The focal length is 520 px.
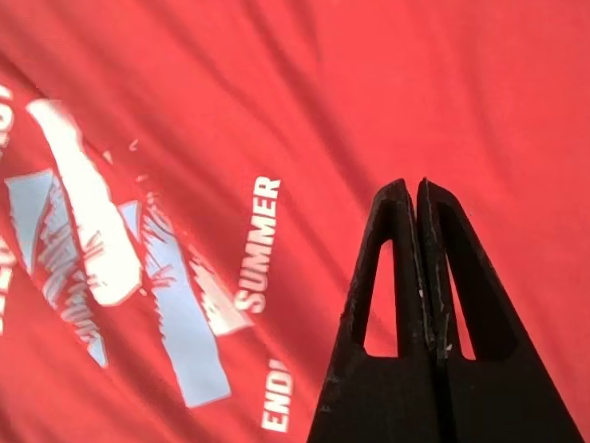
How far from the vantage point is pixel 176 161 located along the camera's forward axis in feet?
0.76

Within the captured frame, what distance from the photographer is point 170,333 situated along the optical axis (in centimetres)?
23.7

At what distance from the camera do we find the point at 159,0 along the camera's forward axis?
0.708 ft

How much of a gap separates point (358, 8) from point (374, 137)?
0.05m

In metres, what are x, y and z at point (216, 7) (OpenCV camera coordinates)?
(-0.031, -0.087, 0.213)

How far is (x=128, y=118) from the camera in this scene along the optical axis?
0.23 meters

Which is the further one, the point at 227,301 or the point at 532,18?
the point at 227,301

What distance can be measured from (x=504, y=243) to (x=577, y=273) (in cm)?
3.2

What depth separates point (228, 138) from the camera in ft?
0.73

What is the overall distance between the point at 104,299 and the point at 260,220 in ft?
0.27

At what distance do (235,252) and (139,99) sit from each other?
77 mm

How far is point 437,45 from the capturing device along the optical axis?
0.20 m

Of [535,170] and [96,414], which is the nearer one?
[535,170]

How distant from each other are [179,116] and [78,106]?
44 millimetres

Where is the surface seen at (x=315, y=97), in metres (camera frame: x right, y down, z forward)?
(0.009, -0.051, 0.210)

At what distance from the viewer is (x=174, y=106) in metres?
0.23

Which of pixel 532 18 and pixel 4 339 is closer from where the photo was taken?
pixel 532 18

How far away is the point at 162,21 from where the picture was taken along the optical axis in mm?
218

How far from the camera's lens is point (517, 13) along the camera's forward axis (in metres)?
0.19

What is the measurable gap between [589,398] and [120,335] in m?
0.20

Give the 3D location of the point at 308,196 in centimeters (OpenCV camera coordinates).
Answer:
(0.6, -1.1, 21.5)
